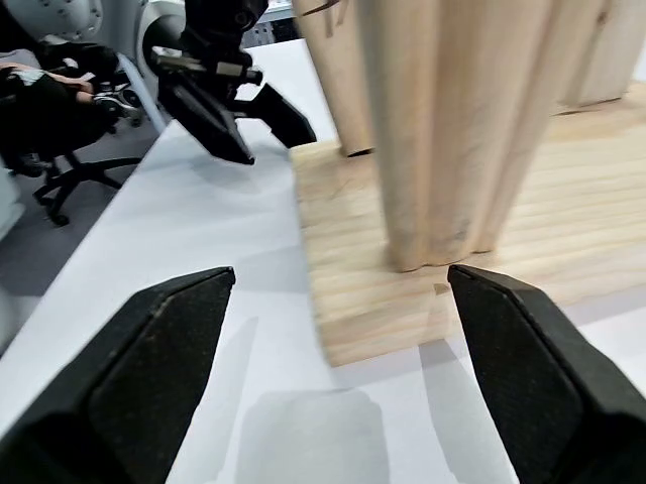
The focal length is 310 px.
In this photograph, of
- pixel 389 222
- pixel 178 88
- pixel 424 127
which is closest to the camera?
pixel 424 127

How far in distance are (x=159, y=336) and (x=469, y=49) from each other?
92 mm

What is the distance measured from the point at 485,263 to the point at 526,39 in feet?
0.26

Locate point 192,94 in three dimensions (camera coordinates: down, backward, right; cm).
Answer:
(-12.3, -23.2, -10.9)

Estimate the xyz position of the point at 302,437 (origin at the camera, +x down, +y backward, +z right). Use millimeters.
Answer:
(69, -118, -13)

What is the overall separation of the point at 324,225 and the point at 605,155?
160 millimetres

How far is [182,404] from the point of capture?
0.249 feet

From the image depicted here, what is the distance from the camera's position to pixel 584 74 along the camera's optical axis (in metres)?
0.20

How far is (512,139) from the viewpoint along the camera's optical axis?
8.8 cm

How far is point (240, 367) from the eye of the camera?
0.14m

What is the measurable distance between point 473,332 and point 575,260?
65mm

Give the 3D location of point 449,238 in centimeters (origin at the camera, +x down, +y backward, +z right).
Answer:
(-0.7, -11.0, 4.1)

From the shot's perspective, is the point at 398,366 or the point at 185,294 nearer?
the point at 185,294

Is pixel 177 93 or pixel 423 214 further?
pixel 177 93

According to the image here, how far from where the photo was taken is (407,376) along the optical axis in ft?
0.42

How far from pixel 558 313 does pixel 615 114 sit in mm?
223

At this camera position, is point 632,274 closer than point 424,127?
No

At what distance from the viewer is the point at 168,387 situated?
0.07 meters

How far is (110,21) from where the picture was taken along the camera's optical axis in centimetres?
28.7

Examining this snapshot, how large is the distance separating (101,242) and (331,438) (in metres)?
0.23

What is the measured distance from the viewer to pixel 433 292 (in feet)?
0.38

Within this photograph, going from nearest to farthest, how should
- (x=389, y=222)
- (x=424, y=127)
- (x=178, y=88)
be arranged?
(x=424, y=127) < (x=389, y=222) < (x=178, y=88)

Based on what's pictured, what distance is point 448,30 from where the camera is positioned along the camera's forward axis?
0.208 feet
